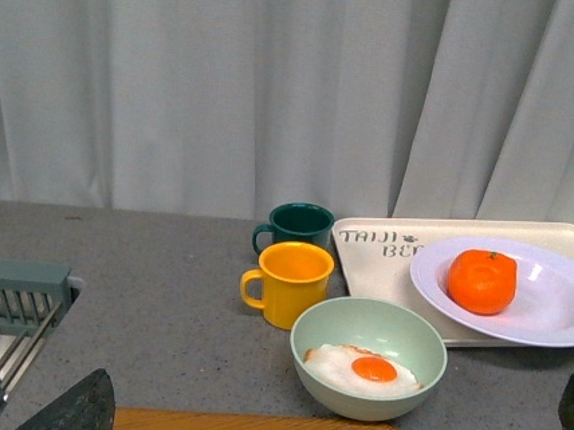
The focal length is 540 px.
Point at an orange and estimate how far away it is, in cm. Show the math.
Location: (482, 276)
Edges: (448, 281), (515, 281)
Size in the image = 515 - 448 = 67 px
Actual size ≈ 6.9 cm
Depth = focal length × actual size / size in the image = 540 × 6.9 / 67 = 55.6 cm
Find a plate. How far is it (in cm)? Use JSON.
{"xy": [562, 307], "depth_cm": 61.2}
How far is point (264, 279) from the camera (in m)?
0.540
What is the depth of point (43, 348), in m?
0.520
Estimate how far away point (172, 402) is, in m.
0.465
